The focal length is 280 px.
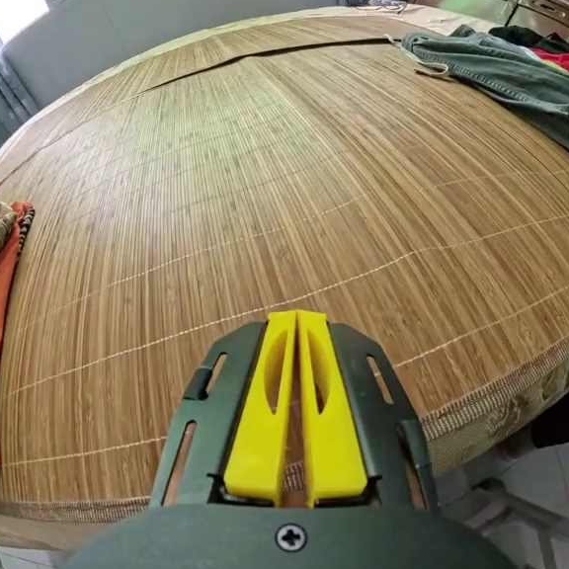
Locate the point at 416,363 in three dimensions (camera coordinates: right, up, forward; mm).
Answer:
(86, -49, 163)

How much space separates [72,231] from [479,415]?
0.469 m

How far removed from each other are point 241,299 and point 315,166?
0.173m

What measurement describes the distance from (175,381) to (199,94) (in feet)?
1.849

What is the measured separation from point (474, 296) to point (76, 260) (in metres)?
0.401

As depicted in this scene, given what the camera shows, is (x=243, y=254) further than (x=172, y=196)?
No

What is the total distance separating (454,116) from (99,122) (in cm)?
74.8

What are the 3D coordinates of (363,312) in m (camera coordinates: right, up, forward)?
(0.055, -0.019, 0.191)

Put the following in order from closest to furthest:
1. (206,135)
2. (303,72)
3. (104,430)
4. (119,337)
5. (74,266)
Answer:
(104,430) → (119,337) → (74,266) → (206,135) → (303,72)

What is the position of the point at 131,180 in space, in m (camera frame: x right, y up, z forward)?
(-0.210, 0.149, 0.342)

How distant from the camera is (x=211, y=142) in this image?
358 millimetres

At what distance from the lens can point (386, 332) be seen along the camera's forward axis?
0.589 feet

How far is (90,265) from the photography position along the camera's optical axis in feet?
0.871

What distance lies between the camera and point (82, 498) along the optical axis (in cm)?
13.7

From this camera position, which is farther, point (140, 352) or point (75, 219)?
point (75, 219)

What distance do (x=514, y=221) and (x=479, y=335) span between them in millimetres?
147

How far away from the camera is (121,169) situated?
0.367 m

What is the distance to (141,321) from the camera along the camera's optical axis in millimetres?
215

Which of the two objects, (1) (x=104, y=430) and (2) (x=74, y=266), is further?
(2) (x=74, y=266)

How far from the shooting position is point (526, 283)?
7.14 inches

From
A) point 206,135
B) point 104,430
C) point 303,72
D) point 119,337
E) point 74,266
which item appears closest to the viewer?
point 104,430

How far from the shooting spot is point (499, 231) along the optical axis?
214mm

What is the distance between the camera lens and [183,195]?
0.298 metres
